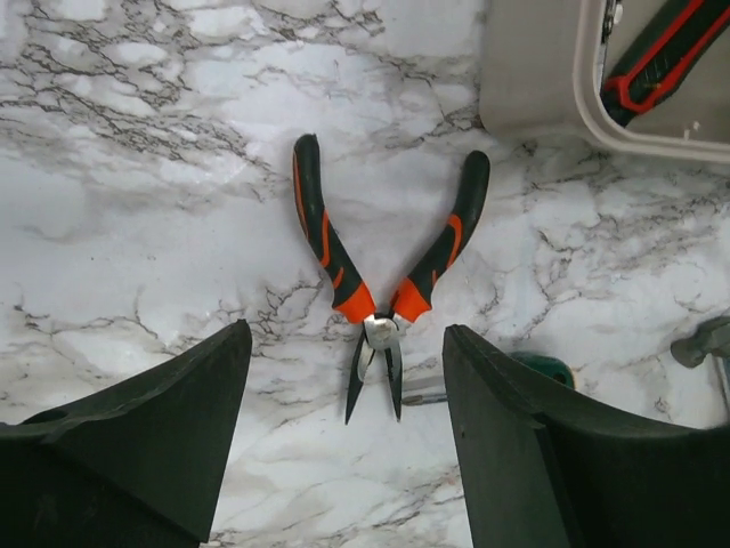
**Tell me how far it is between the spot at pixel <2, 216> and the spot at pixel <143, 85>. In m, please. Leave out the unit.**
0.089

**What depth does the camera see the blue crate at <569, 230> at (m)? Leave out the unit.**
no blue crate in view

**Find the real distance, not the image one, between the spot at pixel <420, 110> and the spot at pixel <208, 170>. In m, please. Leave out the unit.**
0.112

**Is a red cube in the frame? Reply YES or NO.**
NO

**distance from camera to the counter at <160, 171> (m)? Leave out the unit.**
0.213

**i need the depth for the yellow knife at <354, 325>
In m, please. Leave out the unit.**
not in frame

